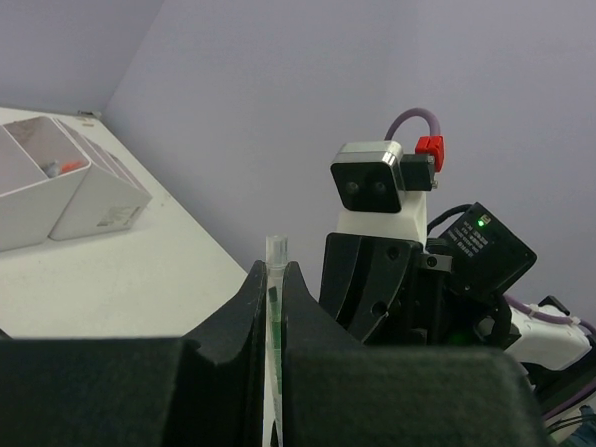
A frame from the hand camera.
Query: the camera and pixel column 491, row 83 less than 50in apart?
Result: Yes.
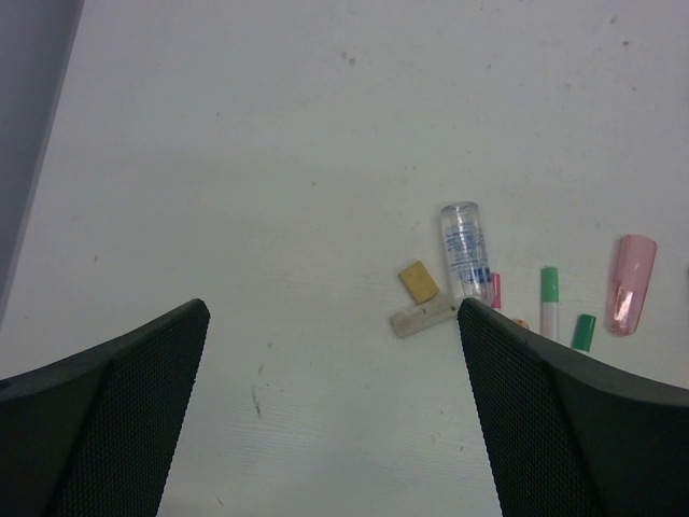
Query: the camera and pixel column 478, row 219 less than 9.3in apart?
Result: No.
